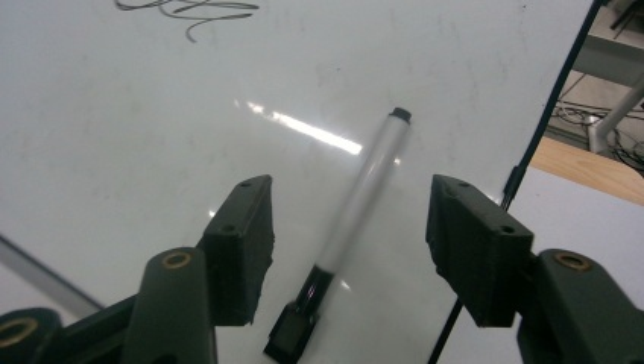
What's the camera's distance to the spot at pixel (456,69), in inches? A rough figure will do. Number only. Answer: 6
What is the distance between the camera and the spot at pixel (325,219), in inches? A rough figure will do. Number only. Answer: 6
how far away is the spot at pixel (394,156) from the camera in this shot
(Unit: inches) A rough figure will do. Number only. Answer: 6
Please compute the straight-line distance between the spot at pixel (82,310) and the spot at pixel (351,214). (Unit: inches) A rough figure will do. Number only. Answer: 7
